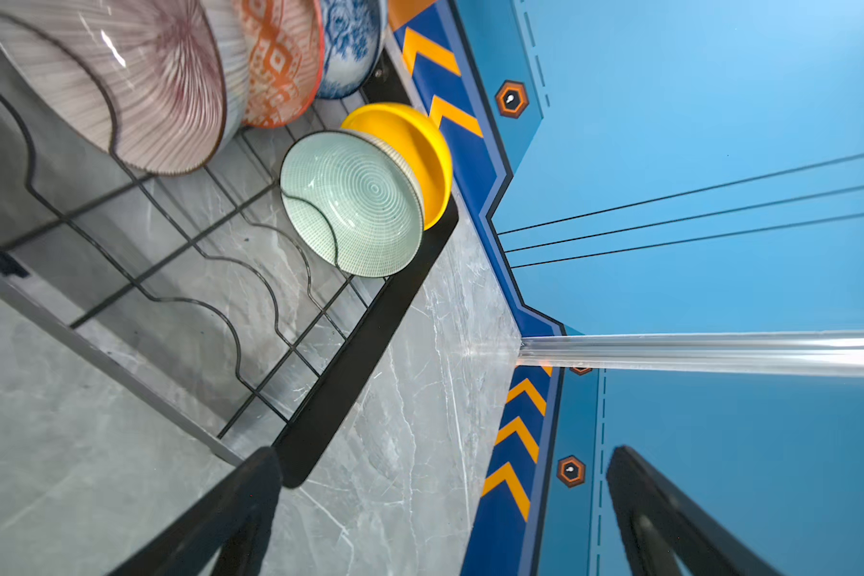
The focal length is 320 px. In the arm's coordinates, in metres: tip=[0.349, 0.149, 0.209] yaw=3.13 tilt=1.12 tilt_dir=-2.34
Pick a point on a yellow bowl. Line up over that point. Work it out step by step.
Yellow bowl: pixel (395, 123)
Spot straight below the gripper: (190, 412)
Error right in the picture ~ 0.079 m
Error up in the picture ~ 0.208 m
Picture right, in the arm's axes = (cos(yaw), sin(yaw)) = (cos(3.13), sin(3.13)) = (-1.000, 0.012)
Picture up, in the arm's axes = (-sin(yaw), cos(yaw)) = (-0.012, -1.000)
Move = error right * picture right + error up * picture up = 0.079 * (-1.000, 0.012) + 0.208 * (-0.012, -1.000) = (-0.081, -0.207) m
New position = tip + move = (0.349, 0.149) + (-0.081, -0.207) = (0.268, -0.058) m
Length of the move = sqrt((-0.081)**2 + (-0.207)**2) = 0.222 m
Lined up before moving (within 0.02 m)? 0.222 >= 0.02, so no
